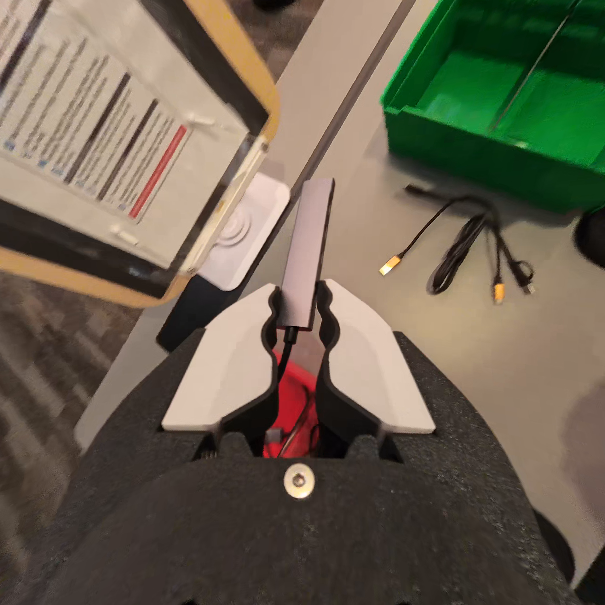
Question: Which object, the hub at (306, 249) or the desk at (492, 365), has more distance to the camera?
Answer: The desk is farther.

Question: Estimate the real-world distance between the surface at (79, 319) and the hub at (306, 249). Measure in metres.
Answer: Around 2.029 m.

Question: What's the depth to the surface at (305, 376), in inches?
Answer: Approximately 13.7 in.

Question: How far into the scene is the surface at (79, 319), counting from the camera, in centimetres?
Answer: Estimated at 160.4 cm.

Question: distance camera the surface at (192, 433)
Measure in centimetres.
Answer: Estimated at 6.1 cm.

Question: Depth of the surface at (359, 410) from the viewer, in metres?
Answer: Its depth is about 0.066 m.

